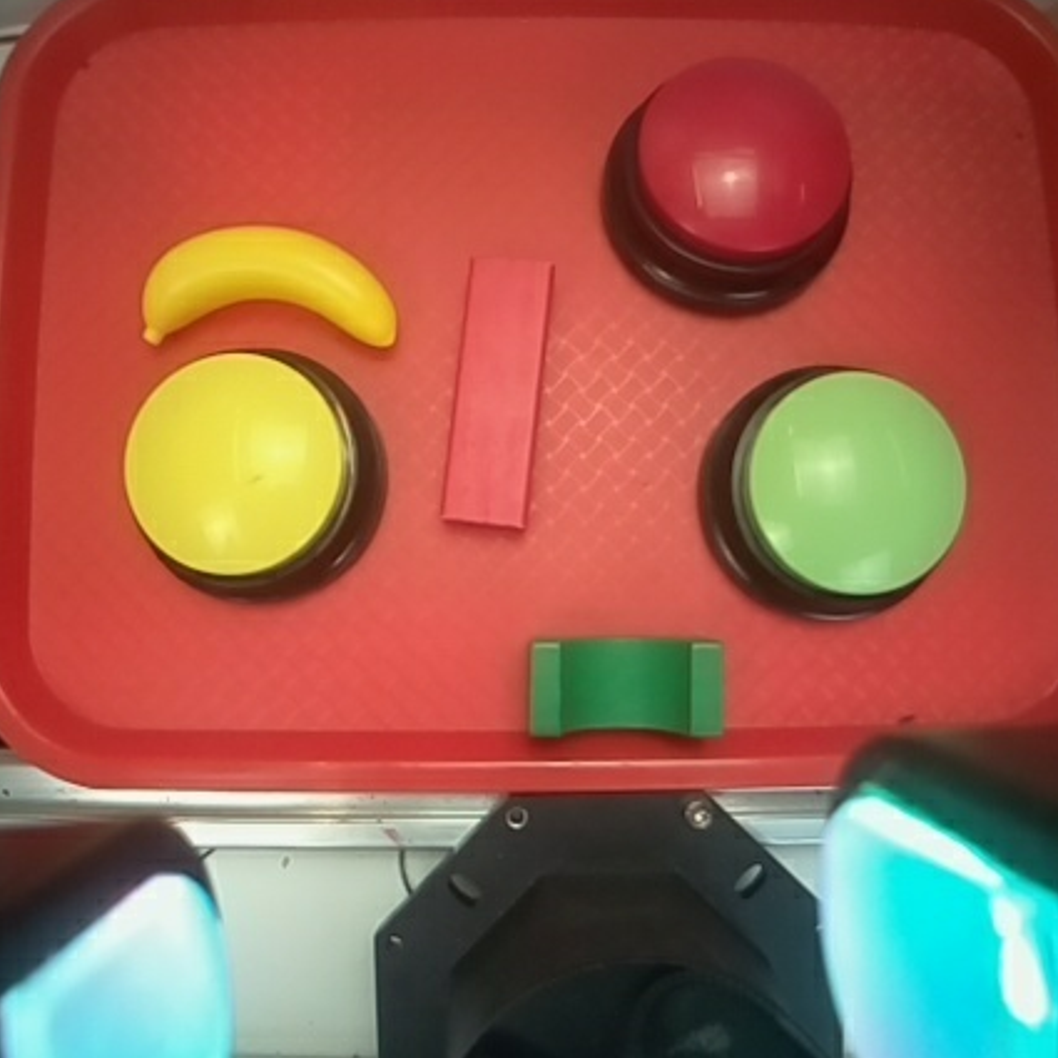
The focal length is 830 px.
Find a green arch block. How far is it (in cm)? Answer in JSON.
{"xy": [628, 690], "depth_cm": 26.5}
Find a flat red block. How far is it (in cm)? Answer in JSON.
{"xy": [499, 394], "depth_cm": 27.9}
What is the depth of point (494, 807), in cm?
26.5
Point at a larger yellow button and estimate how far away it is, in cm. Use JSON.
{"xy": [242, 471], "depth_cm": 24.7}
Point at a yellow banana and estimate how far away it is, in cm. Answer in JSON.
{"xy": [267, 280], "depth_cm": 27.4}
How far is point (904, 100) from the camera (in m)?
0.303
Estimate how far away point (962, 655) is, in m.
0.292
